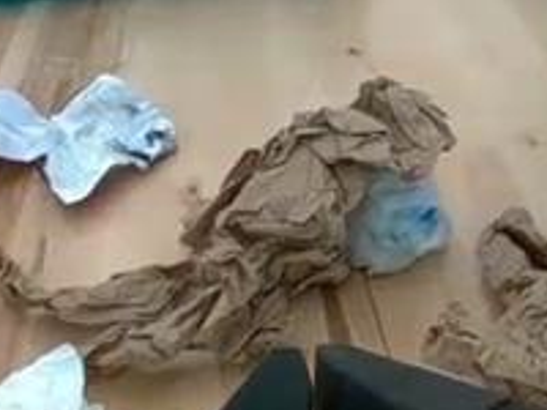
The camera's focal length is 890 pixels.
(1) How long would a straight line from the point at 242,373 to the point at 108,113 be? [cm]
Solution: Approx. 18.6cm
(2) Work out how far the point at 91,116 is from the camera's viewpoint. [cm]
Solution: Approx. 44.2cm
(3) Is the point at 102,121 further away from the camera than the point at 242,373?
Solution: Yes
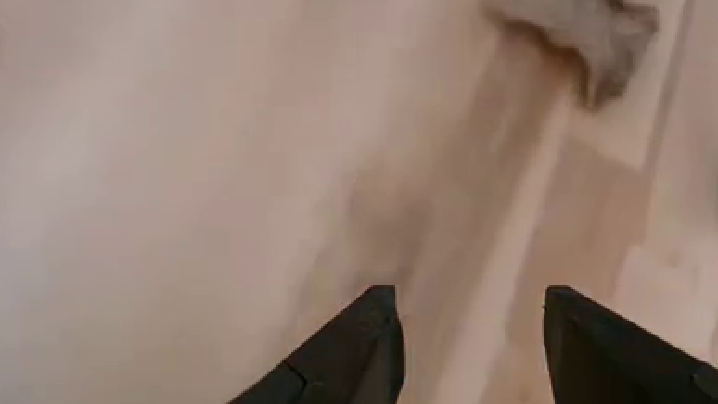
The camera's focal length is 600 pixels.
(4) How long would a straight line from the point at 596,108 to the point at 290,34 be? [cm]
Solution: Approx. 14.2cm
(5) Work out how far the point at 290,34 is from the camera's viewpoint. [cm]
Solution: Approx. 24.8cm
(6) Is the point at 479,17 further away from the camera than the point at 366,264?
Solution: Yes
